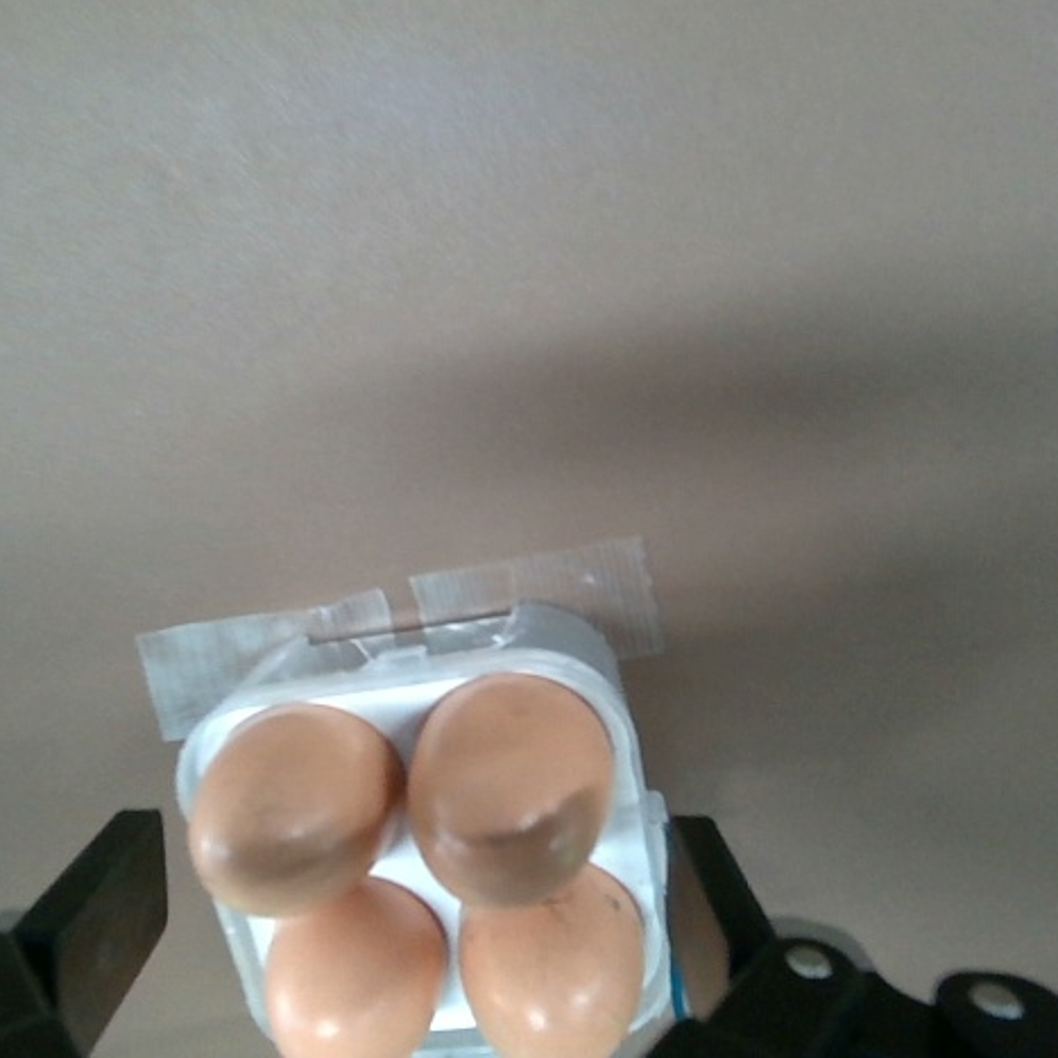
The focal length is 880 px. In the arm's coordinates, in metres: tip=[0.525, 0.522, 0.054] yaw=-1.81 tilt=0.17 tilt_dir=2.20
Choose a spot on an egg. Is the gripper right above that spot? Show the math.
Egg: at (297, 798)
Where the gripper would land: (430, 811)
Offset right in the image ≈ -0.027 m
Offset up in the image ≈ 0.001 m
Image right, in the arm's axes = (cos(yaw), sin(yaw)) = (cos(-1.81), sin(-1.81)) = (-0.237, -0.972)
Image up, in the arm's axes = (-sin(yaw), cos(yaw)) = (0.972, -0.237)
Move = offset right × image right + offset up × image up = -0.027 × (-0.237, -0.972) + 0.001 × (0.972, -0.237) = (0.007, 0.026) m
Goal = tip + move = (0.525, 0.522) + (0.007, 0.026) = (0.532, 0.548) m
Distance to move = √(0.007² + 0.026²) = 0.027 m
Lined up (within 0.02 m)? 0.027 ≥ 0.02, so no
